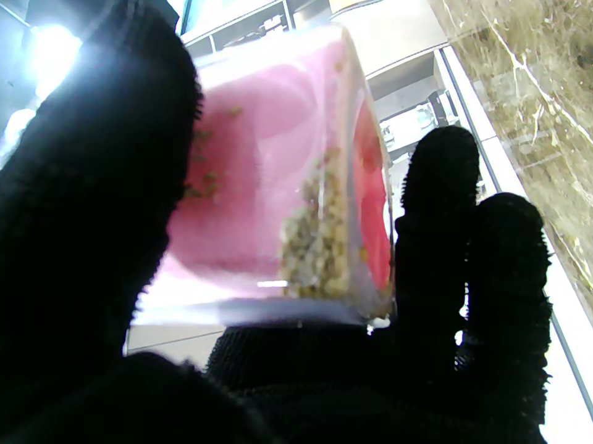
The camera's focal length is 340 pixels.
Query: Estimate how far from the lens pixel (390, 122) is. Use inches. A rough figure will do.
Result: 31in
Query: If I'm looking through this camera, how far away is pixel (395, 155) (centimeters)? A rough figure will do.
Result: 72cm
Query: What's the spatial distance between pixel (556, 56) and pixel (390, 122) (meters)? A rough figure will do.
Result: 0.50m
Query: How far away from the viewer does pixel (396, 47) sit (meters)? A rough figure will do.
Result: 0.84m
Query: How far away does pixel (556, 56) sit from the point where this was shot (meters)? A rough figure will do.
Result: 0.29m
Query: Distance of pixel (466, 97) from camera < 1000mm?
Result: yep
